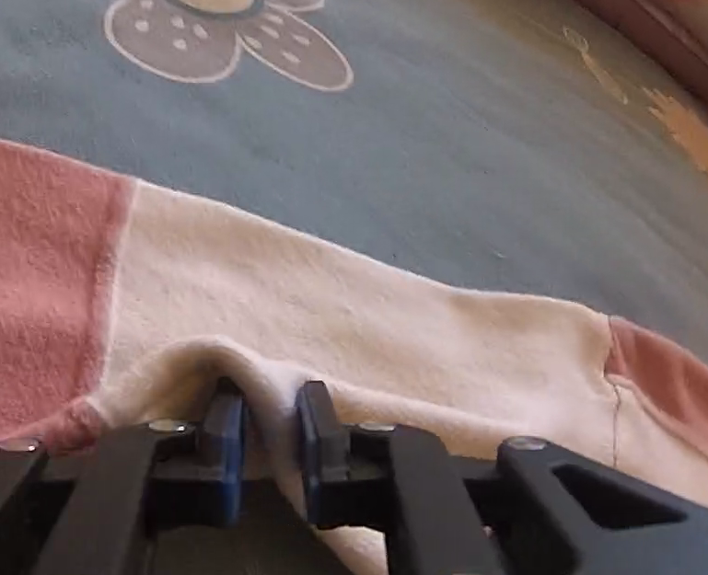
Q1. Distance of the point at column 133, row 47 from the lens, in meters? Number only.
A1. 0.255

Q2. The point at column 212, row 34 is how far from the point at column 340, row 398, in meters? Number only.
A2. 0.190

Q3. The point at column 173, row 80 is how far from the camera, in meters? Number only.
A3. 0.253

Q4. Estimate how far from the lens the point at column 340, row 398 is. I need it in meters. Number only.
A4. 0.173

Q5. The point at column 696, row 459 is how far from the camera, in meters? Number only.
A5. 0.250

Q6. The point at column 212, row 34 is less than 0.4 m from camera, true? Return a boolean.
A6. true

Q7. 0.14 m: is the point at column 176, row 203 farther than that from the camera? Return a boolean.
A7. true

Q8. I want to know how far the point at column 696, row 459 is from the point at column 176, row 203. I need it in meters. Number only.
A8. 0.222

